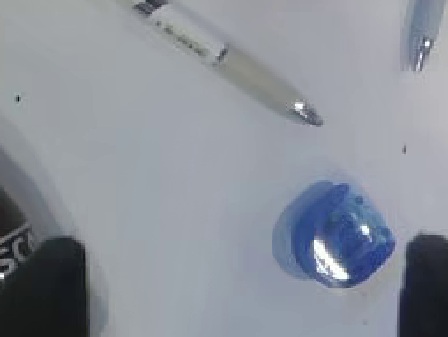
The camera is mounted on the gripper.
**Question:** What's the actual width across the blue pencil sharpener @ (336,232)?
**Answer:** Maybe 4.1 cm.

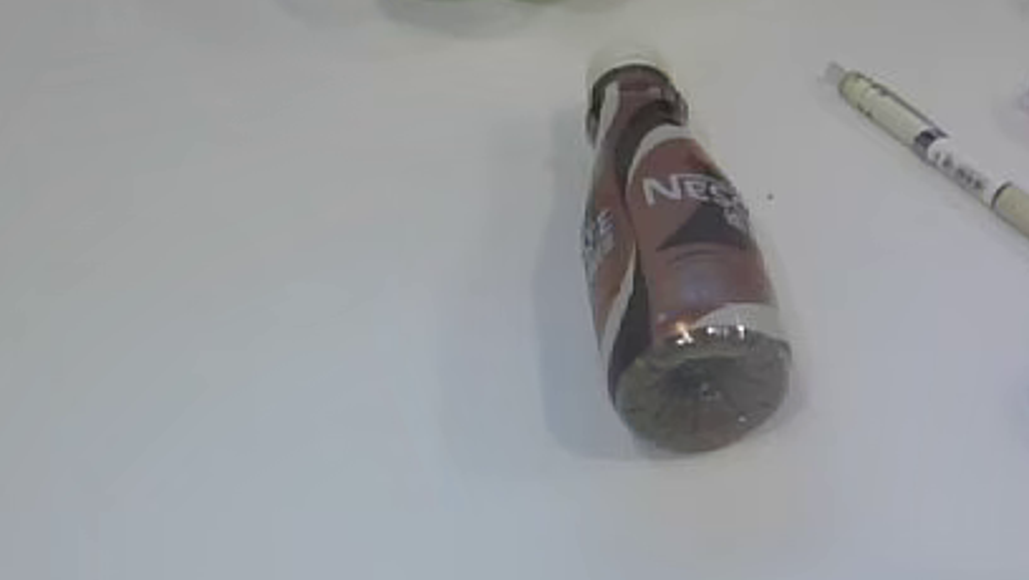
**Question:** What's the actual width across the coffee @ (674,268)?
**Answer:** Maybe 5.6 cm.

